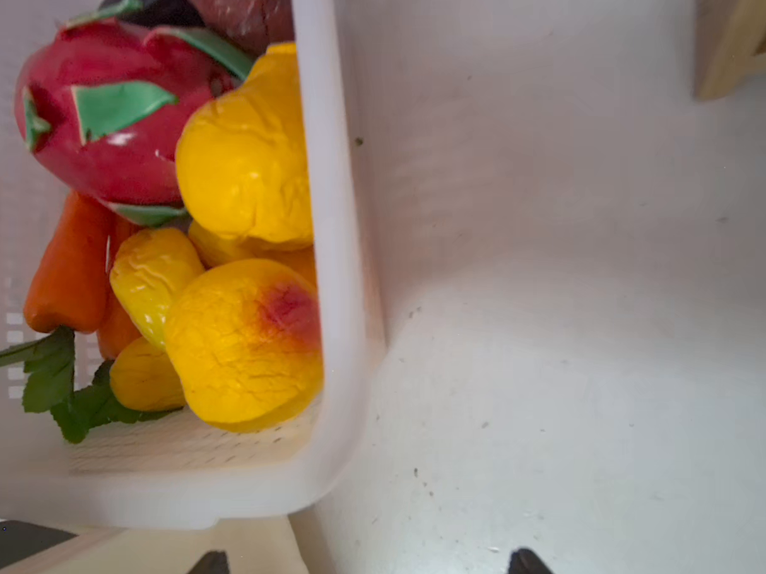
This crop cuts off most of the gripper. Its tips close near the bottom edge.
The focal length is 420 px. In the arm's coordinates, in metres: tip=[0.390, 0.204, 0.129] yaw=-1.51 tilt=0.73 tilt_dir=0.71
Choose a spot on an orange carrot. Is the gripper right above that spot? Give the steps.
Orange carrot: at (70, 287)
Going straight down, the gripper lands at: (483, 466)
Gap right in the image ≈ -0.212 m
Gap up in the image ≈ 0.087 m
Image right, in the arm's axes = (cos(yaw), sin(yaw)) = (cos(-1.51), sin(-1.51)) = (0.061, -0.998)
Image up, in the arm's axes = (-sin(yaw), cos(yaw)) = (0.998, 0.061)
Move = gap right × image right + gap up × image up = -0.212 × (0.061, -0.998) + 0.087 × (0.998, 0.061) = (0.074, 0.217) m
New position = tip + move = (0.390, 0.204) + (0.074, 0.217) = (0.464, 0.421) m
Length of the move = √(0.074² + 0.217²) = 0.229 m
Lined up (within 0.02 m)? 0.229 ≥ 0.02, so no
